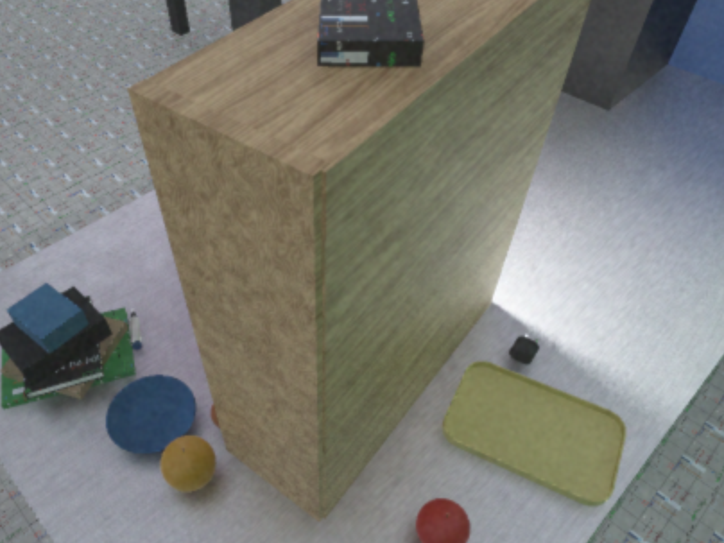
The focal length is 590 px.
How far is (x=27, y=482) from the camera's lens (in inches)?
32.79

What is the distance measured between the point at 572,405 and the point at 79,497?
30.59 inches

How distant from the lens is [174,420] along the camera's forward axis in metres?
0.916

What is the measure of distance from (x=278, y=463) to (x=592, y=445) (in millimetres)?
489

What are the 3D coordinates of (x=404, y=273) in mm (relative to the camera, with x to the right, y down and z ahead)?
(42, 3, 619)

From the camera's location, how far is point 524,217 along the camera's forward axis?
129.9 cm

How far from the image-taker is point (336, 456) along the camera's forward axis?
72.2 cm

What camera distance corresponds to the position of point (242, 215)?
1.520 ft

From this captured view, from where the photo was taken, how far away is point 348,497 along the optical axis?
0.852m

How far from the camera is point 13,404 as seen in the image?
91.4 centimetres

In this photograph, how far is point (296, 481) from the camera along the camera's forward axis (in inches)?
30.49

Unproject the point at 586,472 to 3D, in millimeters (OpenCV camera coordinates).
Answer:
(332, 301, 900)

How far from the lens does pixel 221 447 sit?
2.931ft

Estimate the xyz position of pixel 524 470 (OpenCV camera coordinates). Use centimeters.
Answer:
(23.6, 29.5, 88.2)
